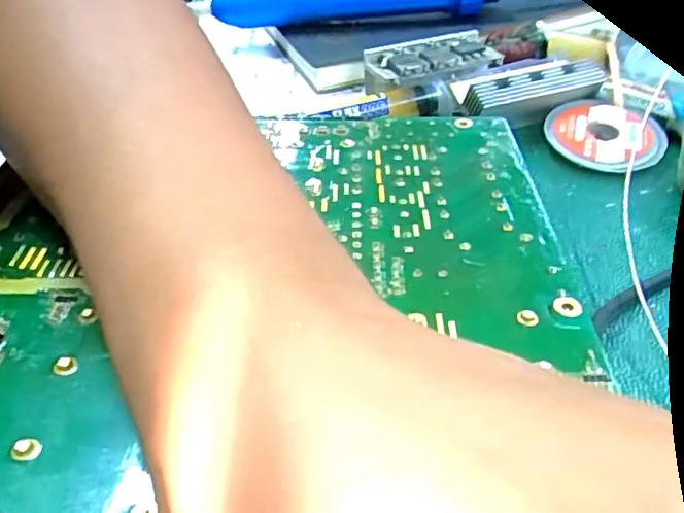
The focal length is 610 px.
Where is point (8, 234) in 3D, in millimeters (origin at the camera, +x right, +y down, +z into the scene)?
(-105, -7, 194)

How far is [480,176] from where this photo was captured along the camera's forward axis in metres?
0.220

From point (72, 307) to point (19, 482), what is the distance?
0.053m

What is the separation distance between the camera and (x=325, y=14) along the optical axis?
38.6 centimetres

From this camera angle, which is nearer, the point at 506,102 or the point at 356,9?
the point at 506,102

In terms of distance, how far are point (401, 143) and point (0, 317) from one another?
0.492 feet

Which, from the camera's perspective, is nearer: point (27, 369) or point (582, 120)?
point (27, 369)

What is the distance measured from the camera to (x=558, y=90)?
1.002 ft

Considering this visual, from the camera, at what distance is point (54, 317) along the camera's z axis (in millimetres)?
166

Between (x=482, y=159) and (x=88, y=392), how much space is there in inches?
6.14

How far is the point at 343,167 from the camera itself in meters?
0.225

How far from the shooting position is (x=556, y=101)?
30.7cm

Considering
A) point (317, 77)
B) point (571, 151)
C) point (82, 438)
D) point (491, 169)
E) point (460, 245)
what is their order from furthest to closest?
1. point (317, 77)
2. point (571, 151)
3. point (491, 169)
4. point (460, 245)
5. point (82, 438)

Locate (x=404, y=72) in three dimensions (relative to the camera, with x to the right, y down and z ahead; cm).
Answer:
(3.2, -9.5, 31.8)

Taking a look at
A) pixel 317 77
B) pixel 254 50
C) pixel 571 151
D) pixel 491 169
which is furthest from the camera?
pixel 254 50

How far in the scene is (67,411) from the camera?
5.54 inches

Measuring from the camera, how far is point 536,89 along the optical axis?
29.9cm

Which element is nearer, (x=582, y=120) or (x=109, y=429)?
(x=109, y=429)

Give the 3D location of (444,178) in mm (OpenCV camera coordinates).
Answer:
(37, -28, 220)

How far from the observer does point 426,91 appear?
1.046 ft

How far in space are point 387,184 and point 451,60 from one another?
0.141 metres

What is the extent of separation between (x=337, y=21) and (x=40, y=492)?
336 millimetres

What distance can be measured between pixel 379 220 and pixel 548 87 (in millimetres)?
154
